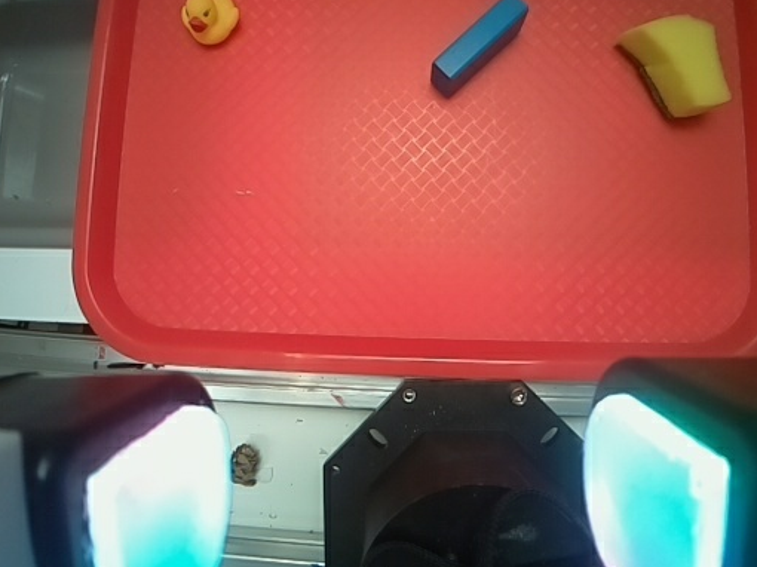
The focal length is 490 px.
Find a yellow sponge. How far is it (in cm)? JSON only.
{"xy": [677, 64], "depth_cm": 25.7}
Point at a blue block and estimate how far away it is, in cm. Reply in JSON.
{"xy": [478, 43], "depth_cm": 26.2}
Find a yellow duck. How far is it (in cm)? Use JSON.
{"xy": [211, 14], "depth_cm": 28.2}
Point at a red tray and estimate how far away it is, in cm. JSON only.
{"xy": [431, 348], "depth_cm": 27.2}
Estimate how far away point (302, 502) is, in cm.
28.1
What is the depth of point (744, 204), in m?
0.277
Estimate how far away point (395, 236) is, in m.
0.283
